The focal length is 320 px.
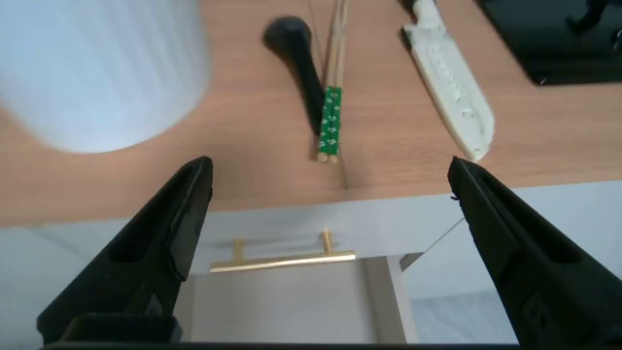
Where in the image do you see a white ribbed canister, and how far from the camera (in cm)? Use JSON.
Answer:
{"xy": [97, 67], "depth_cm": 17.4}

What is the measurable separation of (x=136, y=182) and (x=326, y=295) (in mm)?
451

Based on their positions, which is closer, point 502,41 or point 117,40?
point 117,40

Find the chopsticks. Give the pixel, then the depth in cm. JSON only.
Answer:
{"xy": [331, 107], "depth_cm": 26.0}

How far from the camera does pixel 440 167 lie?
0.894 feet

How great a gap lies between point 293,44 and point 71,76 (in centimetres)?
17.2

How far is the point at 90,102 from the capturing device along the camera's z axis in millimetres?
187

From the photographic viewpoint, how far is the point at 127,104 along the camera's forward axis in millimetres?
204

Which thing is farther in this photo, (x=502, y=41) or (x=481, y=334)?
(x=481, y=334)

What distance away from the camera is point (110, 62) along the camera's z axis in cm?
17.8

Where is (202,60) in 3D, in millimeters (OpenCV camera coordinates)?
(-86, -92, 255)

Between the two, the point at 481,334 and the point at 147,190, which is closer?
the point at 147,190

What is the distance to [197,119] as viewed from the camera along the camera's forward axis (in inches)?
10.13

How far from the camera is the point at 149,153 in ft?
0.786

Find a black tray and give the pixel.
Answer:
(563, 39)

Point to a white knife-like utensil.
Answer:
(449,83)

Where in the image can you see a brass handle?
(282,262)

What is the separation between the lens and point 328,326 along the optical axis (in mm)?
573

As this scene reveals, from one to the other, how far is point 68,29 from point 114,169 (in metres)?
0.107

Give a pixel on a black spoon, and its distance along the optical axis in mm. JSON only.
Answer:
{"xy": [295, 58], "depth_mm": 279}

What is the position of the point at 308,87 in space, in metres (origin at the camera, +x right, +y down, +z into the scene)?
(-0.001, -0.074, 0.270)

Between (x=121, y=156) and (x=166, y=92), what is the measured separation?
60 mm

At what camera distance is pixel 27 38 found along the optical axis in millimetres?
146
